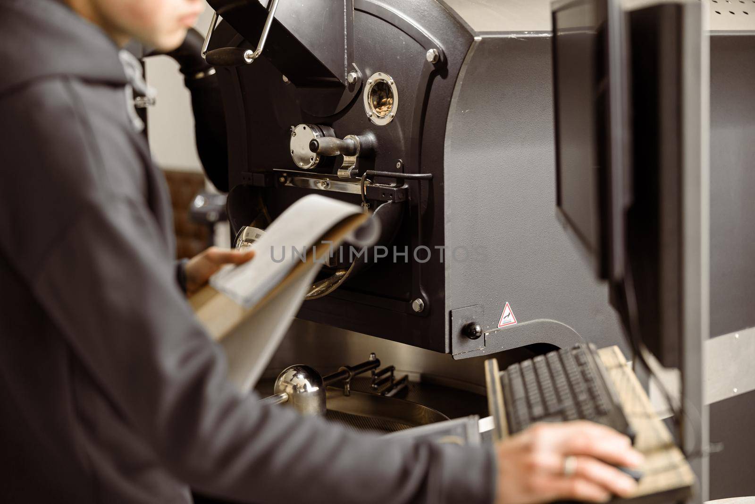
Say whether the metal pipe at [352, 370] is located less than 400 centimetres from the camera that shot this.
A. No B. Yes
B.
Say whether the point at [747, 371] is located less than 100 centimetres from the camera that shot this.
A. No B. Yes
A.
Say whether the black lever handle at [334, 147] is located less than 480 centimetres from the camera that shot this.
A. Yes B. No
A.
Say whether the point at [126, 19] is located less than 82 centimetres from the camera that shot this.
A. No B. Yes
A.
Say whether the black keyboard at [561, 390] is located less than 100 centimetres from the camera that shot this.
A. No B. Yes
A.
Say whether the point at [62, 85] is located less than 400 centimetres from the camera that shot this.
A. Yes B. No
A.
